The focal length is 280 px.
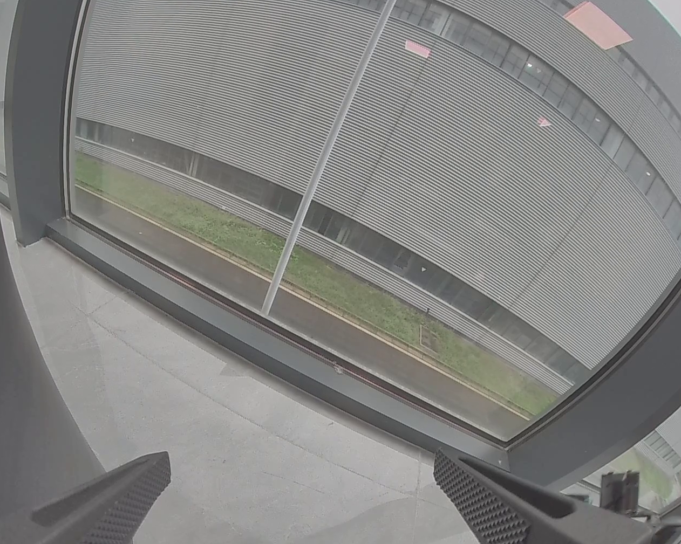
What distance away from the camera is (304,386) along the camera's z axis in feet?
1.80

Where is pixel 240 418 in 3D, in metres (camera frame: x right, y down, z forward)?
(-0.177, 0.263, 0.441)

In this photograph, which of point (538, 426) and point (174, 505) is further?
point (538, 426)

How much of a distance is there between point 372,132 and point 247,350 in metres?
0.47

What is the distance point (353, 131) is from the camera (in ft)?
1.44

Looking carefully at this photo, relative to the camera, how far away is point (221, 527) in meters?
0.27

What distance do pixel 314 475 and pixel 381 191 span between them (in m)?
0.50

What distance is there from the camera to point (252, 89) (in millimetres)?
431

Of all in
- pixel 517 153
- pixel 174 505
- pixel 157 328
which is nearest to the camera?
pixel 174 505

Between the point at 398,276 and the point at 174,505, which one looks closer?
the point at 174,505

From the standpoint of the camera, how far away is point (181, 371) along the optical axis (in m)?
0.46

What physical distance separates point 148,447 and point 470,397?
66.6 cm

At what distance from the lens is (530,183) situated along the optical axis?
1.353ft

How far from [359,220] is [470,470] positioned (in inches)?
17.58

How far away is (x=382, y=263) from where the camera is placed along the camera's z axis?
515 mm

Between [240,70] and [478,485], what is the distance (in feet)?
1.92

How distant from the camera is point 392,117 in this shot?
1.385ft

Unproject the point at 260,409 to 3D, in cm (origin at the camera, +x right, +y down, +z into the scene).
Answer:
(-14.9, 26.0, 47.4)

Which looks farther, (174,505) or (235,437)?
(235,437)

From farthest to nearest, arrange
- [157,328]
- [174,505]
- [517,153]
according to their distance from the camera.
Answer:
[157,328] → [517,153] → [174,505]

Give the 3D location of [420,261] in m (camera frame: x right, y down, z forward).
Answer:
(0.142, -0.021, 0.499)

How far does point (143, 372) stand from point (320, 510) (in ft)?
1.33

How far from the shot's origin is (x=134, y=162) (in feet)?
1.69
